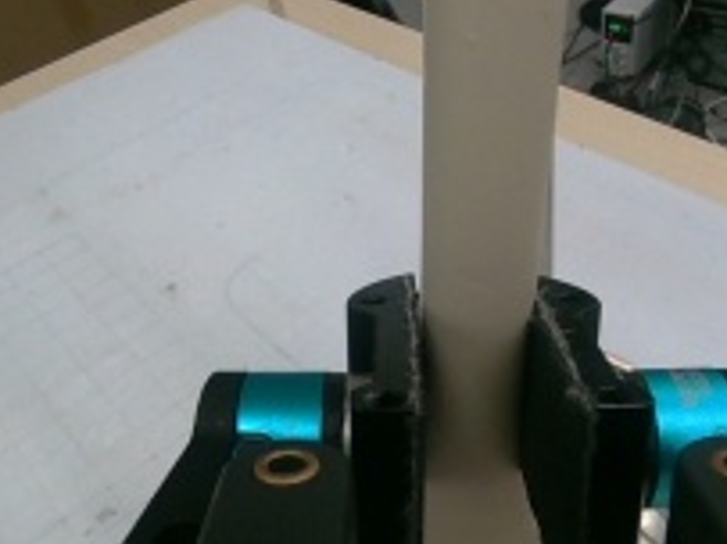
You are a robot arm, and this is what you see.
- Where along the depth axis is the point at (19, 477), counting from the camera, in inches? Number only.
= 14.1
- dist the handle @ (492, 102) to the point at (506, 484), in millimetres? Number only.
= 55
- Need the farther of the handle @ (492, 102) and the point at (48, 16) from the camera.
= point at (48, 16)
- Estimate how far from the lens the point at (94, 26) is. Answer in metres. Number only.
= 1.944
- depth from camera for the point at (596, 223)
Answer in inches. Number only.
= 16.5
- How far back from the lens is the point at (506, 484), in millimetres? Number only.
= 110
